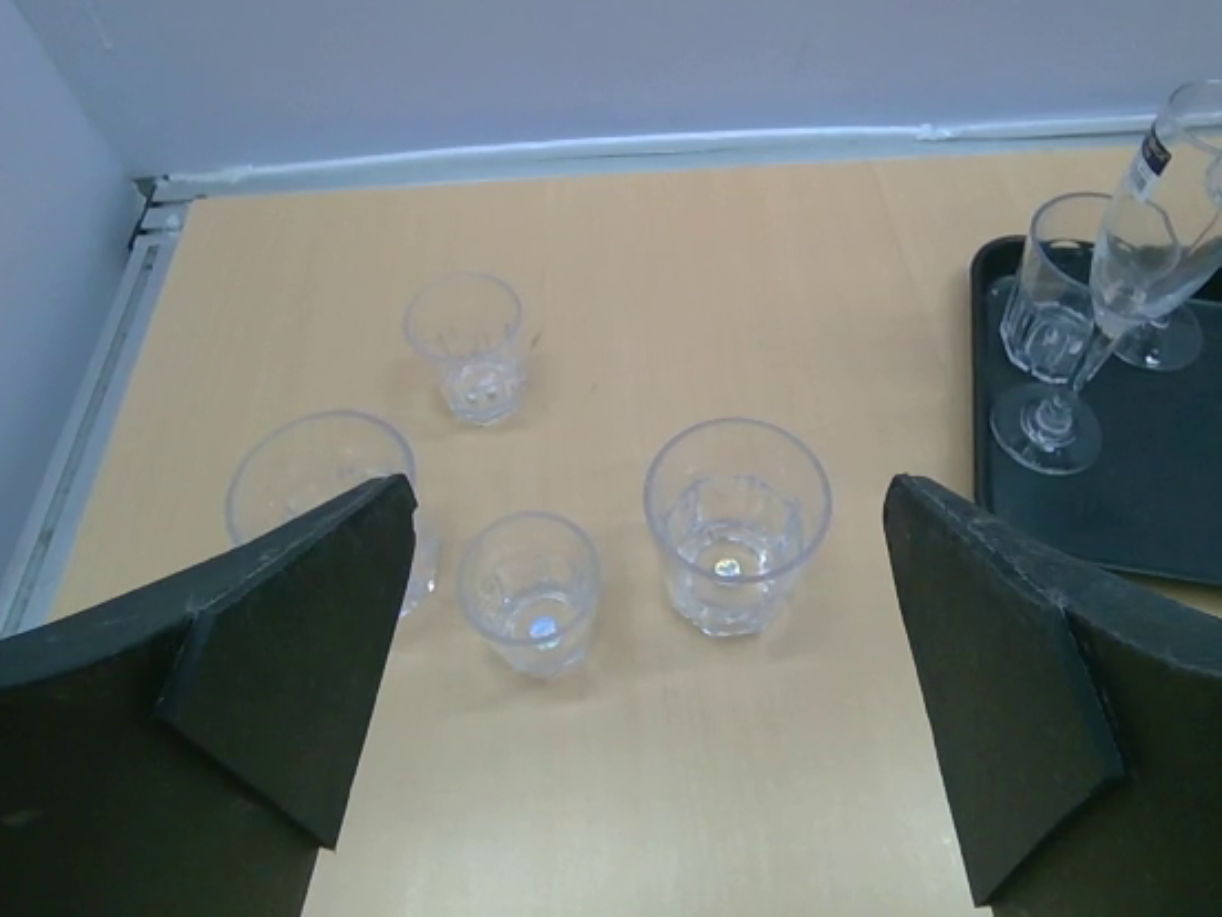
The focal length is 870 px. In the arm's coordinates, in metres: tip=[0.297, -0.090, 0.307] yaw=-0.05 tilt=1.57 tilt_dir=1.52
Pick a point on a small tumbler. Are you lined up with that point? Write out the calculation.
Small tumbler: at (527, 592)
Spot straight below the gripper: (666, 859)
Offset right in the picture ≈ -0.070 m
Offset up in the picture ≈ 0.119 m
Picture right, in the arm's axes = (cos(yaw), sin(yaw)) = (cos(-0.05), sin(-0.05)) = (0.999, -0.050)
Picture up, in the arm's axes = (-sin(yaw), cos(yaw)) = (0.050, 0.999)
Move = offset right × picture right + offset up × picture up = -0.070 × (0.999, -0.050) + 0.119 × (0.050, 0.999) = (-0.064, 0.122) m
Target = tip + move = (0.297, -0.090) + (-0.064, 0.122) = (0.233, 0.032) m
Distance to move = √((-0.064)² + 0.122²) = 0.138 m
Lined up (within 0.02 m)? 0.138 ≥ 0.02, so no
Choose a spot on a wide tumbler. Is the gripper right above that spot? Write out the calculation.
Wide tumbler: at (738, 526)
Spot straight below the gripper: (666, 859)
Offset right in the picture ≈ 0.038 m
Offset up in the picture ≈ 0.163 m
Picture right, in the arm's axes = (cos(yaw), sin(yaw)) = (cos(-0.05), sin(-0.05)) = (0.999, -0.050)
Picture up, in the arm's axes = (-sin(yaw), cos(yaw)) = (0.050, 0.999)
Move = offset right × picture right + offset up × picture up = 0.038 × (0.999, -0.050) + 0.163 × (0.050, 0.999) = (0.046, 0.161) m
Target = tip + move = (0.297, -0.090) + (0.046, 0.161) = (0.343, 0.071) m
Distance to move = √(0.046² + 0.161²) = 0.167 m
Lined up (within 0.02 m)? 0.167 ≥ 0.02, so no
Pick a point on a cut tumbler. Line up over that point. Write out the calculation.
Cut tumbler: at (468, 348)
Spot straight below the gripper: (666, 859)
Offset right in the picture ≈ -0.116 m
Offset up in the picture ≈ 0.258 m
Picture right, in the arm's axes = (cos(yaw), sin(yaw)) = (cos(-0.05), sin(-0.05)) = (0.999, -0.050)
Picture up, in the arm's axes = (-sin(yaw), cos(yaw)) = (0.050, 0.999)
Move = offset right × picture right + offset up × picture up = -0.116 × (0.999, -0.050) + 0.258 × (0.050, 0.999) = (-0.103, 0.264) m
Target = tip + move = (0.297, -0.090) + (-0.103, 0.264) = (0.194, 0.174) m
Distance to move = √((-0.103)² + 0.264²) = 0.283 m
Lined up before moving (within 0.02 m)? 0.283 ≥ 0.02, so no
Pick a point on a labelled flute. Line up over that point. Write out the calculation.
Labelled flute: at (1147, 253)
Spot straight below the gripper: (666, 859)
Offset right in the picture ≈ 0.211 m
Offset up in the picture ≈ 0.204 m
Picture right, in the arm's axes = (cos(yaw), sin(yaw)) = (cos(-0.05), sin(-0.05)) = (0.999, -0.050)
Picture up, in the arm's axes = (-sin(yaw), cos(yaw)) = (0.050, 0.999)
Move = offset right × picture right + offset up × picture up = 0.211 × (0.999, -0.050) + 0.204 × (0.050, 0.999) = (0.221, 0.193) m
Target = tip + move = (0.297, -0.090) + (0.221, 0.193) = (0.518, 0.103) m
Distance to move = √(0.221² + 0.193²) = 0.293 m
Lined up before moving (within 0.02 m)? 0.293 ≥ 0.02, so no
